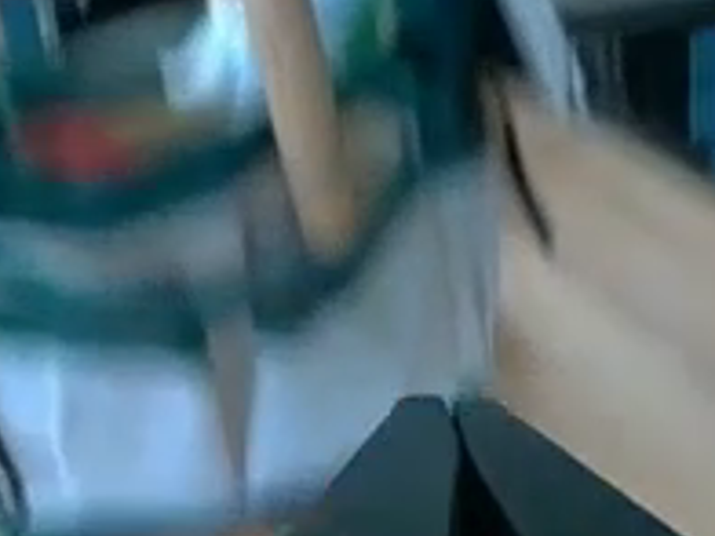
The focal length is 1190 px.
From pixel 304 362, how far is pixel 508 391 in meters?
0.122

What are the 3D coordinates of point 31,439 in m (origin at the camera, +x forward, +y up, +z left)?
(0.353, -0.051, 0.098)

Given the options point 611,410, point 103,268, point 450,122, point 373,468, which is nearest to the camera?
point 373,468

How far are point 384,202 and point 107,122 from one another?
0.304 feet

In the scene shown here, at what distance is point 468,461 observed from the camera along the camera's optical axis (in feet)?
0.301

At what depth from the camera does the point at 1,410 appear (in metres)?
0.348

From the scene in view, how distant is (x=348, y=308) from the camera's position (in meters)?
0.339

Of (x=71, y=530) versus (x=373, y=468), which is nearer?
(x=373, y=468)

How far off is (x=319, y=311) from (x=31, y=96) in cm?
11.8

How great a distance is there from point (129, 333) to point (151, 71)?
0.103 m

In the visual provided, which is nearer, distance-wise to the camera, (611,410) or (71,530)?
(71,530)

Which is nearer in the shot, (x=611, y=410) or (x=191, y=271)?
(x=191, y=271)

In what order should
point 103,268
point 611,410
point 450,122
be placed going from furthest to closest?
point 611,410
point 450,122
point 103,268

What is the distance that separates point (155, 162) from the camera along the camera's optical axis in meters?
0.314

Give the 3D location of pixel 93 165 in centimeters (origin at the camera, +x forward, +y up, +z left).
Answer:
(31.1, 2.7, 7.0)

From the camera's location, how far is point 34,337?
1.071 ft

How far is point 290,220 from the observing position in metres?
0.329

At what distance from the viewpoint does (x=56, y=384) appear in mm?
337

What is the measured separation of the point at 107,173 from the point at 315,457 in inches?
4.55

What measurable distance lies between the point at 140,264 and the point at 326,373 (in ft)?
0.217

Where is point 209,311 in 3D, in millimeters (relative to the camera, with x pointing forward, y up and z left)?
(326, -12, 41)

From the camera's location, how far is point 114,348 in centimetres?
32.7

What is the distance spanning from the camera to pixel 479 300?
15.61 inches
